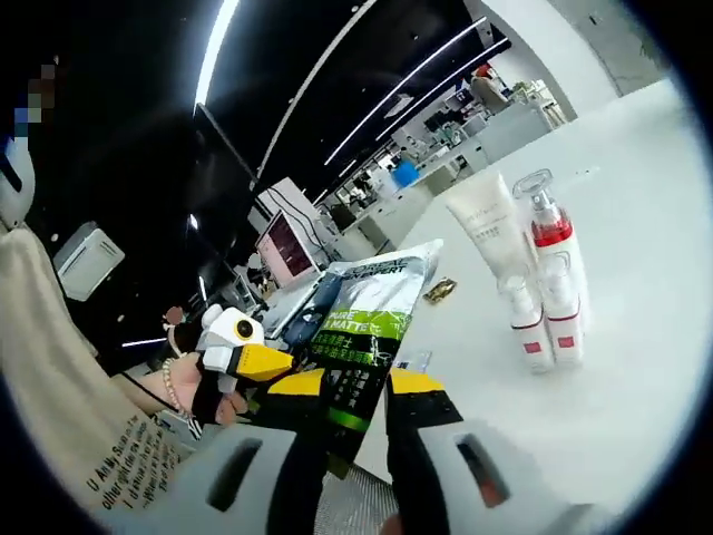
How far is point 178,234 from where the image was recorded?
9.066 feet

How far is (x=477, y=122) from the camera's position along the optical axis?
2.468m

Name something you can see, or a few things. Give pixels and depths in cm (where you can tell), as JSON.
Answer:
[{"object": "white table", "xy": [624, 368]}, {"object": "red-banded pump bottle", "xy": [546, 229], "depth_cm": 13.6}, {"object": "bead bracelet", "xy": [172, 391]}, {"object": "small gold sachet", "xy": [440, 290], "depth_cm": 43.6}, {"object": "beige sleeve", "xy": [78, 435]}, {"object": "white tube", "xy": [485, 223], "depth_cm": 17.7}]

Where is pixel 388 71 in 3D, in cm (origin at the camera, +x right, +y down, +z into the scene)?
(53.0, -311.3, 277.4)

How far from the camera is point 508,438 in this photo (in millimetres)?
132

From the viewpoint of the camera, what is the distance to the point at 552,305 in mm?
123

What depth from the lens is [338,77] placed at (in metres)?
2.437

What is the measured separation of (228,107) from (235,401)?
269.2 cm

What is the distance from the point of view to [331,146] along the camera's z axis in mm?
4410

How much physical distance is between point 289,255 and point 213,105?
2127 millimetres

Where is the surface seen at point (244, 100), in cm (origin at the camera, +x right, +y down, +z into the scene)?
(-118.7, -177.5, 184.6)

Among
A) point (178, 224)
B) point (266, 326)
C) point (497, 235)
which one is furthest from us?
point (178, 224)

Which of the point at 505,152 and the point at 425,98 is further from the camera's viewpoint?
the point at 425,98

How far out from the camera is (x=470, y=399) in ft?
0.663

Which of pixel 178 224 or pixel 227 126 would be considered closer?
pixel 227 126

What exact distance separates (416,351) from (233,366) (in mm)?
274

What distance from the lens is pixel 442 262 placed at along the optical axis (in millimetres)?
525

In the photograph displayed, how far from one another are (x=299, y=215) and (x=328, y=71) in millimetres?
2546
